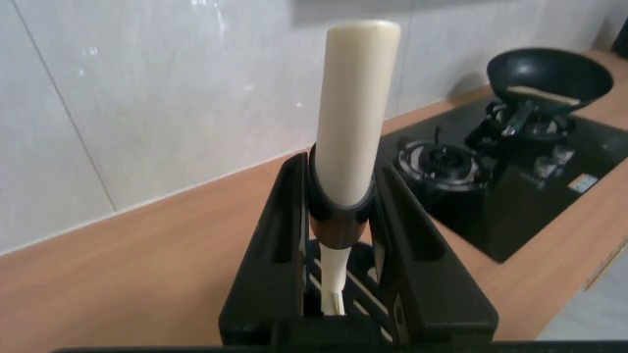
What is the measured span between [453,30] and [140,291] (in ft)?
3.431

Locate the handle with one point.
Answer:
(353, 118)

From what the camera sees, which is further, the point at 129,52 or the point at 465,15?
the point at 465,15

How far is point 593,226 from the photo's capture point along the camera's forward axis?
605 millimetres

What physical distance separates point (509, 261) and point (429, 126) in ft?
1.661

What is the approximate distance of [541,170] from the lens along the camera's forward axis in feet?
2.321

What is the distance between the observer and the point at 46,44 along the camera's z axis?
18.10 inches

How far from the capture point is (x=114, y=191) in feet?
2.047

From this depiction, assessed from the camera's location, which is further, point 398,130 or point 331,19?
point 398,130

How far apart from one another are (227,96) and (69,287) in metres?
0.425

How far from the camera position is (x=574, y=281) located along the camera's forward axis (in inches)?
19.88

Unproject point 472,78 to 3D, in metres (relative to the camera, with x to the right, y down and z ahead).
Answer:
(0.585, -0.368, 1.159)

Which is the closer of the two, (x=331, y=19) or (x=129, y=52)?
(x=129, y=52)

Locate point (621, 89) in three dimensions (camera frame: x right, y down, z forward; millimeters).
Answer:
(1067, -311, 1091)

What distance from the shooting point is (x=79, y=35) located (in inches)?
18.71

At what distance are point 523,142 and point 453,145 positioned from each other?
0.537ft

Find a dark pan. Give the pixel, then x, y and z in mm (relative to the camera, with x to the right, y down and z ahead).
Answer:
(549, 74), at (679, -302, 902)

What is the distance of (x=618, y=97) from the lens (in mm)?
1043

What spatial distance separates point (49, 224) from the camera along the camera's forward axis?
0.584m
